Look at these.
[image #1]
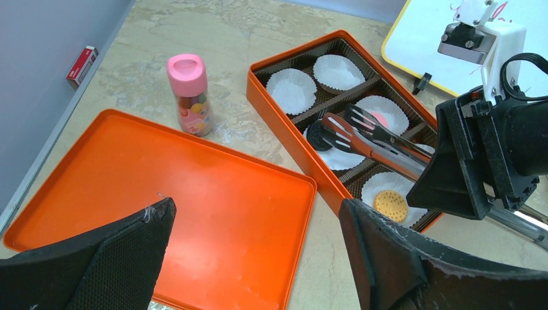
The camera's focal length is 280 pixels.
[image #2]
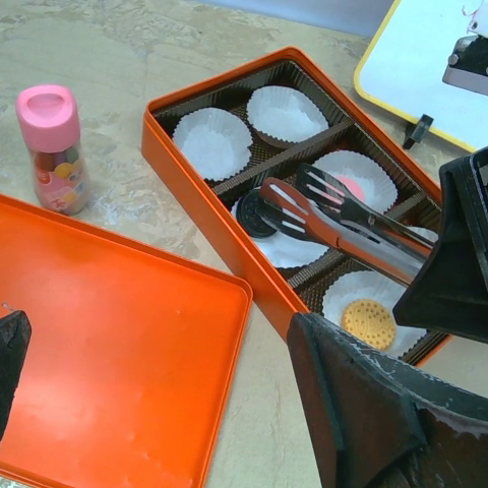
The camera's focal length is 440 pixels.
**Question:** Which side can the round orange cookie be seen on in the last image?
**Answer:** Right

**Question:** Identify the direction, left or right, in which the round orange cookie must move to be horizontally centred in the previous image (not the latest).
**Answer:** Left

